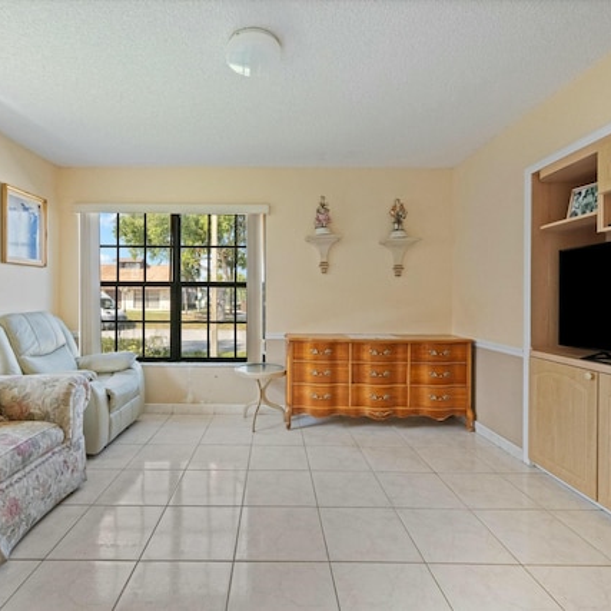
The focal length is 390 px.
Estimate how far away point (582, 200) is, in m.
2.240
